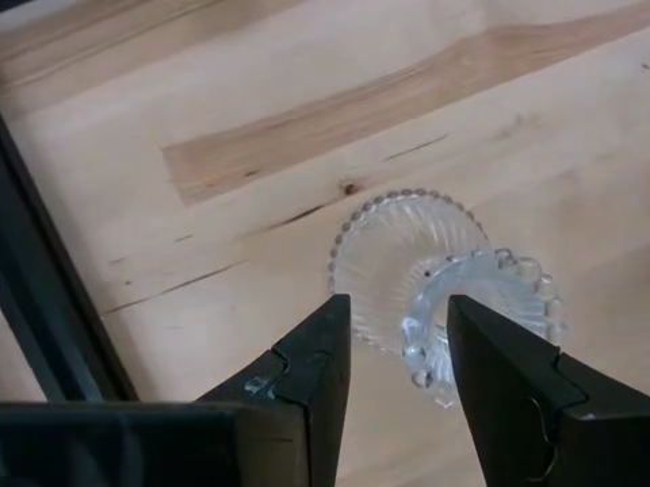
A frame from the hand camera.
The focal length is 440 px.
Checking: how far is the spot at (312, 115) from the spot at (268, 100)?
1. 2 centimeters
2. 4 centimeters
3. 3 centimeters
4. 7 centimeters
1
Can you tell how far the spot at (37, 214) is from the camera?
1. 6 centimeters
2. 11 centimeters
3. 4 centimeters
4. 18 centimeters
4
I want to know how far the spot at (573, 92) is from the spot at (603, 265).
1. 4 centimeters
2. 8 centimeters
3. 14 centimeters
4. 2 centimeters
2
